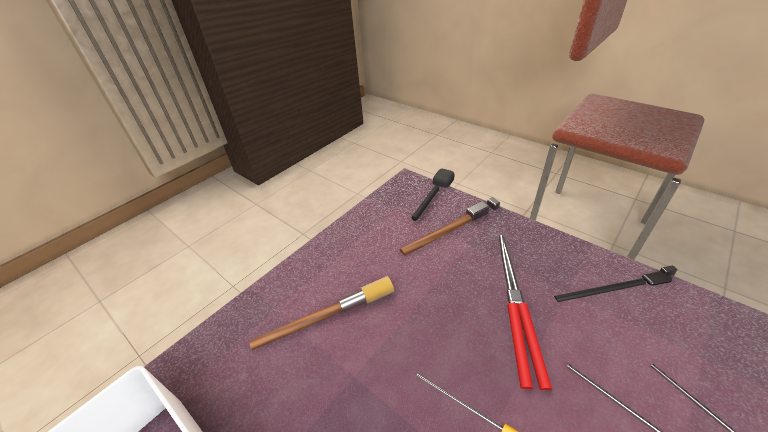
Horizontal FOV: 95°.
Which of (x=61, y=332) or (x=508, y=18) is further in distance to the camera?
(x=508, y=18)

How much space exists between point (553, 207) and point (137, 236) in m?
2.40

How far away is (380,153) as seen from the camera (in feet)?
8.48

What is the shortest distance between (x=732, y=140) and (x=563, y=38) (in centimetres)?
103.4

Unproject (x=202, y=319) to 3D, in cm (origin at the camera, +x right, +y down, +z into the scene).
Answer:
(-82.1, 46.8, 161.3)

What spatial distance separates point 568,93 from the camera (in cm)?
225.6

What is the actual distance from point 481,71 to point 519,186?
929 millimetres

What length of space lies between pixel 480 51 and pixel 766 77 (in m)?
1.47

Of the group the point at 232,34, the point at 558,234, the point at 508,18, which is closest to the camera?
the point at 558,234

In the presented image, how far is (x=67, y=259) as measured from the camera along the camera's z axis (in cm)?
195.6

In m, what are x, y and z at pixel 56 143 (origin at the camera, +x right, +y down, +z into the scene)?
(-1.648, -0.365, 1.795)

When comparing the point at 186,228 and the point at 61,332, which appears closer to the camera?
the point at 61,332

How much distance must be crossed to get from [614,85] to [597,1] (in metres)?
1.10

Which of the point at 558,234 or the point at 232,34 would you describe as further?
the point at 232,34

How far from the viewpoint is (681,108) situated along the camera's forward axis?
1931 mm

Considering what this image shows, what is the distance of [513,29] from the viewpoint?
226.0 cm

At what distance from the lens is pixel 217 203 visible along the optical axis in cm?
225.5

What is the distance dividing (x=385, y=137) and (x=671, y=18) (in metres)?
1.76

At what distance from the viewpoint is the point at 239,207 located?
2.21 meters

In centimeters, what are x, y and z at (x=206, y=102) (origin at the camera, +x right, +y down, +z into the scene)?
(-104.5, -66.8, 209.9)

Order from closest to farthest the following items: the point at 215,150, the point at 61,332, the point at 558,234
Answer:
the point at 558,234 < the point at 61,332 < the point at 215,150

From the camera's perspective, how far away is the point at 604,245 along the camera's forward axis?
180.1 cm

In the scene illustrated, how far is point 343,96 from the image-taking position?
2644mm
